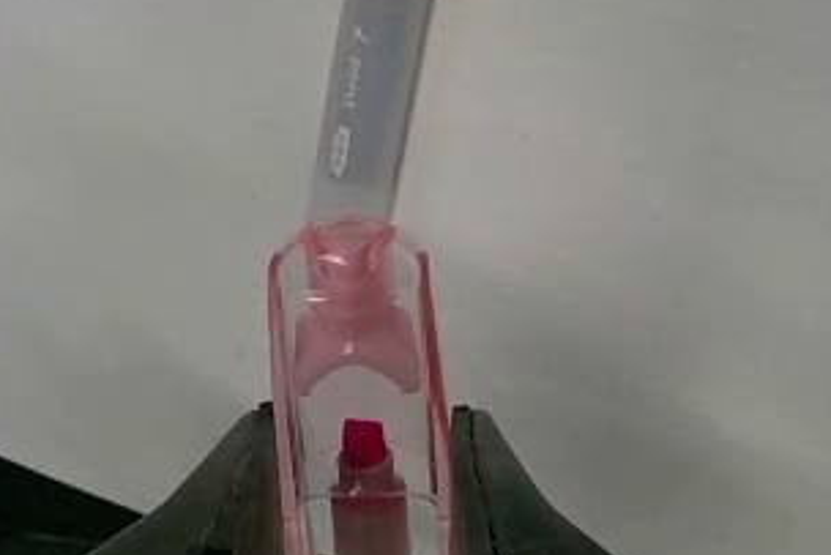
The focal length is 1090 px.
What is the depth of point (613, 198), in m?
0.25
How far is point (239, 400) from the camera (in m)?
0.34
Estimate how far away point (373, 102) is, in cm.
27.4
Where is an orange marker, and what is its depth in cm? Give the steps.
Position in the image: (384, 25)
Opposite edges: (341, 31), (421, 45)
Apparent span = √((421 - 341)² + (45 - 31)²) = 81 px
Real span ≈ 2.1 cm
Distance = focal length × real span / apparent span = 1090 × 2.1 / 81 = 28.3 cm
